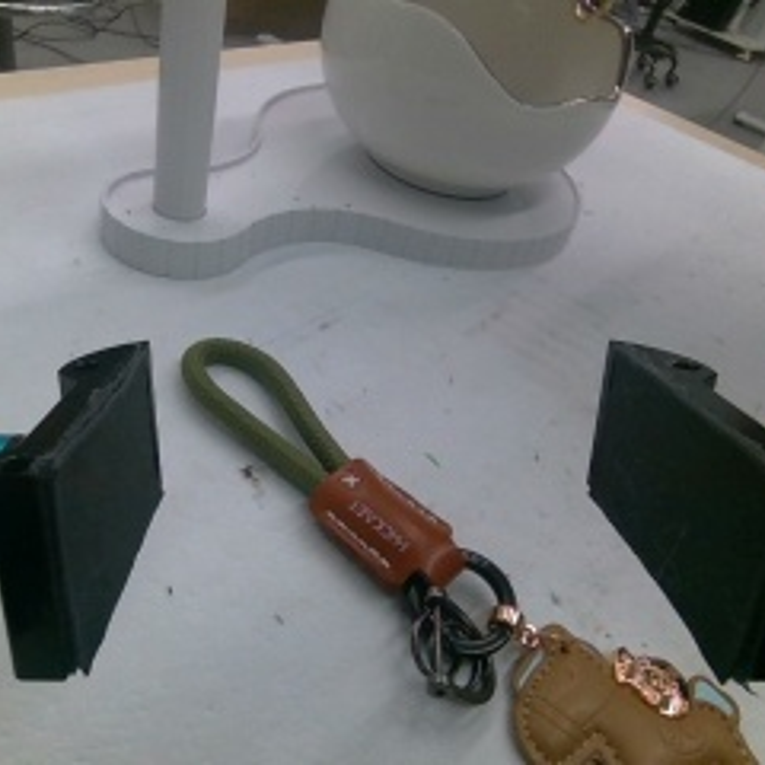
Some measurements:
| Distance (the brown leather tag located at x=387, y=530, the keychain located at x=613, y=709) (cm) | 7 |
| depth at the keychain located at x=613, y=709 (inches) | 6 |
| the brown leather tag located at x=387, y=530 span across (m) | 0.02 |
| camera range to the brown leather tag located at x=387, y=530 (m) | 0.17 |
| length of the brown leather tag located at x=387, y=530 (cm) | 4 |
